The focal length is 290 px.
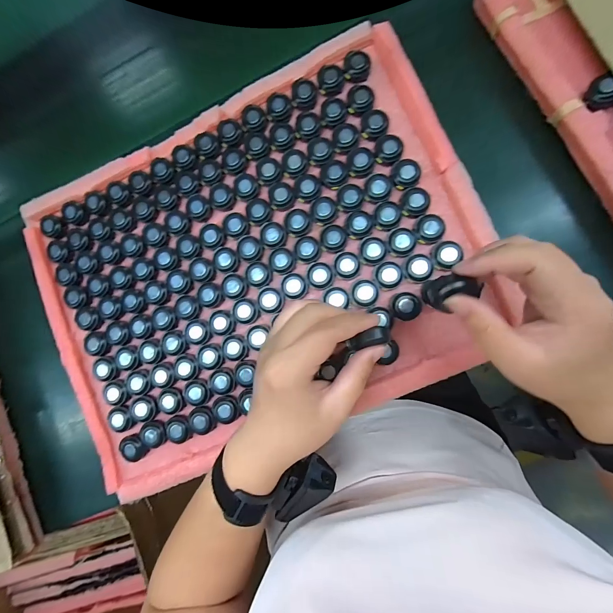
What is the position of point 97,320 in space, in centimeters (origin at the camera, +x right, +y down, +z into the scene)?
(-25.1, 1.7, 34.6)

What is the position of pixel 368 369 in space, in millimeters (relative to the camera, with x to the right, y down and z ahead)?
(42, 43, 196)

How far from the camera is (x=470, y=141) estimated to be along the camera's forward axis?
0.34 meters

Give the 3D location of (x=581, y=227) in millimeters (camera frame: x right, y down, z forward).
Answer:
(289, -83, 301)

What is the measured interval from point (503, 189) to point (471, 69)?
0.459ft

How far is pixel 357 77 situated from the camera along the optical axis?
31.7 centimetres

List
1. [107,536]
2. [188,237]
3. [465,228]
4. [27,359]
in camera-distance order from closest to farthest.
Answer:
1. [465,228]
2. [188,237]
3. [27,359]
4. [107,536]

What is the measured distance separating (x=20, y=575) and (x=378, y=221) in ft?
3.32

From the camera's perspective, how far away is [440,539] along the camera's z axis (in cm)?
19.5

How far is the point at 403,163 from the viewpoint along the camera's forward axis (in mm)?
298

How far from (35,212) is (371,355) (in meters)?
0.45

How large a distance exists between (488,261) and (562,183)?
236 mm

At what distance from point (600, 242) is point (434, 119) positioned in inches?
8.33

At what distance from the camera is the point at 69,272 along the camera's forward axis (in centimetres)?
35.2

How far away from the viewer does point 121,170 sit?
34.6cm

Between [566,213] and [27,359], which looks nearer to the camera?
[566,213]

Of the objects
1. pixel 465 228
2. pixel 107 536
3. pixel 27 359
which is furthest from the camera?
pixel 107 536

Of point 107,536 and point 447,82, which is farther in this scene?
point 107,536

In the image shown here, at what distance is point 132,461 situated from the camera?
322 mm

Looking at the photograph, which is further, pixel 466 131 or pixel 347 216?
pixel 466 131

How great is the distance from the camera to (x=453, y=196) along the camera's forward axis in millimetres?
294

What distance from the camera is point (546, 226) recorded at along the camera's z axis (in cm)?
32.3

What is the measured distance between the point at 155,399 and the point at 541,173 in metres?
0.50
